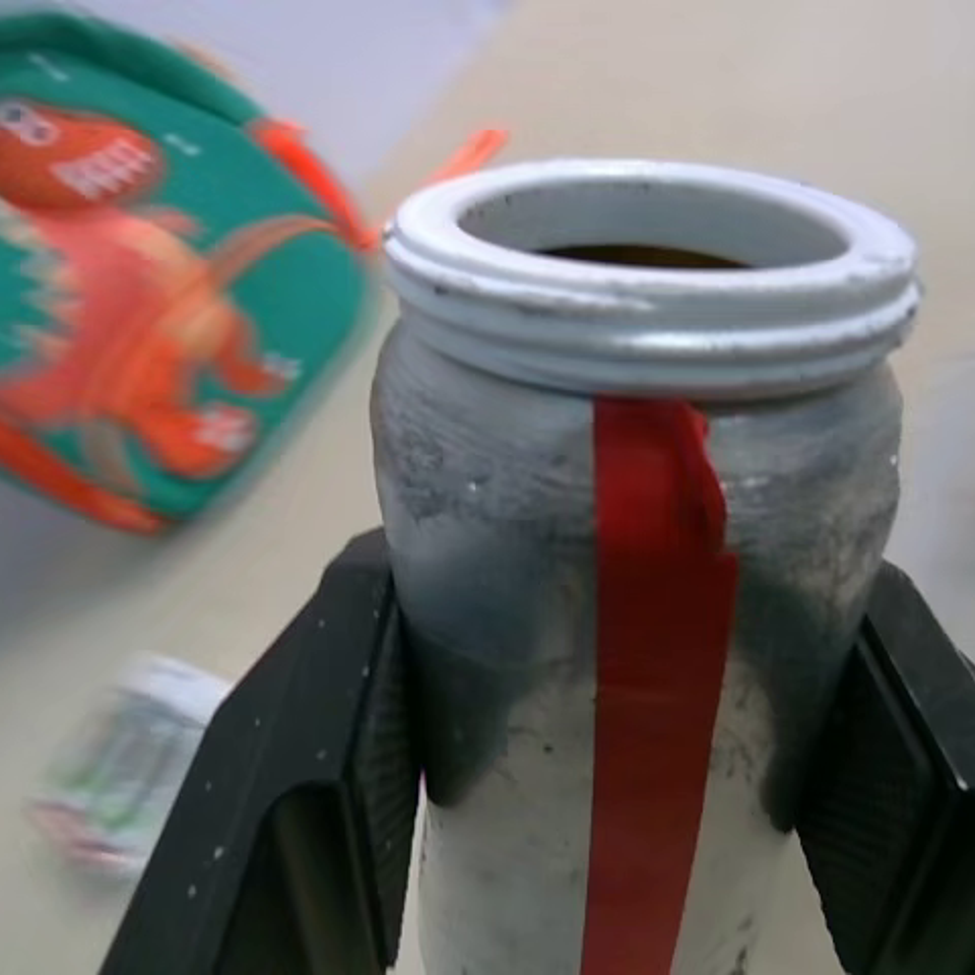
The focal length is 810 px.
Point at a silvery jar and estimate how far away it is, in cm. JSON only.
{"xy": [642, 588], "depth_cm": 5.7}
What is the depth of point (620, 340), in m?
0.053
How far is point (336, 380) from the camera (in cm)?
48.3
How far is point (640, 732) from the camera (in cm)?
6.3
